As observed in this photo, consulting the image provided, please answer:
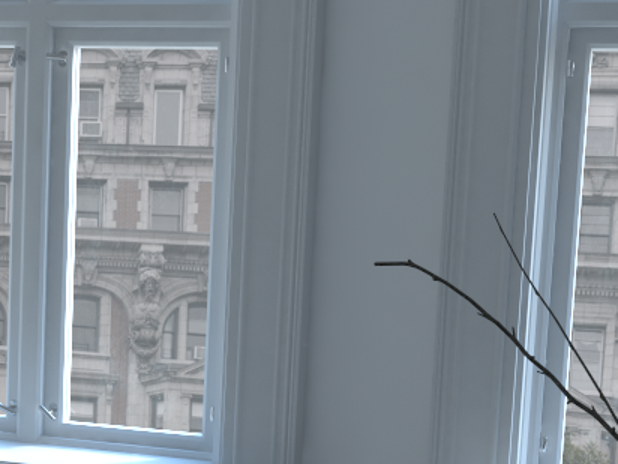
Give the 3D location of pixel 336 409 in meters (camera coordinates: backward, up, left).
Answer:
(-2.97, -0.40, -0.06)

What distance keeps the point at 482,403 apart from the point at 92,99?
1186 millimetres

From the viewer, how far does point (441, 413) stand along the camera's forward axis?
9.31 ft

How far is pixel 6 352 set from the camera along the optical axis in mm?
3279

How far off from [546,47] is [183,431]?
1.21m

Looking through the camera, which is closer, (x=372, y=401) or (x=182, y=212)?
(x=372, y=401)

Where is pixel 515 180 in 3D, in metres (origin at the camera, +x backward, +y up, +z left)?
(-2.81, 0.10, -0.43)

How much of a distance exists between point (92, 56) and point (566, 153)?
1.14 meters

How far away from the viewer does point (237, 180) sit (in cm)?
297

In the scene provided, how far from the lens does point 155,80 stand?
318 cm

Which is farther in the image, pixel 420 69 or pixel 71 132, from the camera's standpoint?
pixel 71 132

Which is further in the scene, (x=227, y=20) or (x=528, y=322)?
(x=227, y=20)

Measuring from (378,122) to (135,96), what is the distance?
62cm

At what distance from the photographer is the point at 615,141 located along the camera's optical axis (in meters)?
2.90

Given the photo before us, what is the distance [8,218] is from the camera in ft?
10.8

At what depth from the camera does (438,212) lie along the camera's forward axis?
115 inches

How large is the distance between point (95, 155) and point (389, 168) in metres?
0.74

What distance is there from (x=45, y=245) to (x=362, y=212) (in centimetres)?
80

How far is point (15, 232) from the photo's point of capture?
325cm

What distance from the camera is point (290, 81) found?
2937 mm

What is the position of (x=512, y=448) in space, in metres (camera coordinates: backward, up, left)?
(-2.82, -0.46, -0.43)
